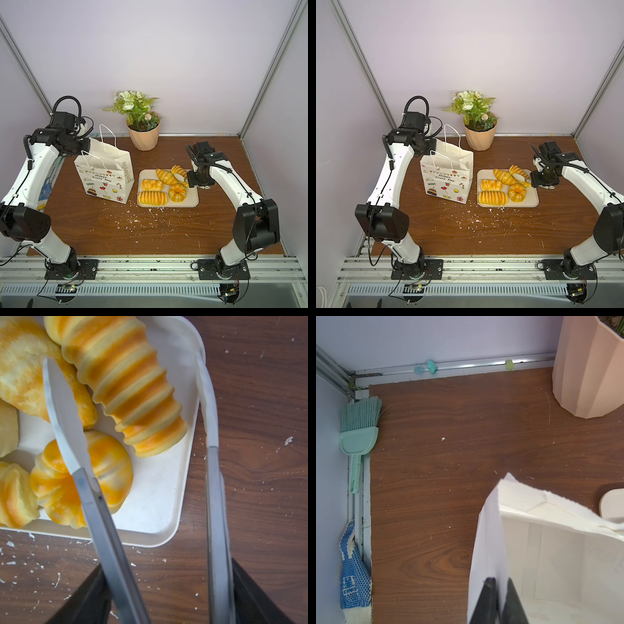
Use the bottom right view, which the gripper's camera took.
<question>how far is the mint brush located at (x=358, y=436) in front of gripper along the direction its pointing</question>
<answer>12.9 in along the approach axis.</answer>
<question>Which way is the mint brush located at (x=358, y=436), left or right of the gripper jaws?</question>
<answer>Should be left.</answer>
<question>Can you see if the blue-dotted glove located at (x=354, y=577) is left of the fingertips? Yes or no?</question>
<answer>yes</answer>
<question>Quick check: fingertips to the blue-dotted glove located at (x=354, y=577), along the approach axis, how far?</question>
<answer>Around 6.4 in forward.</answer>
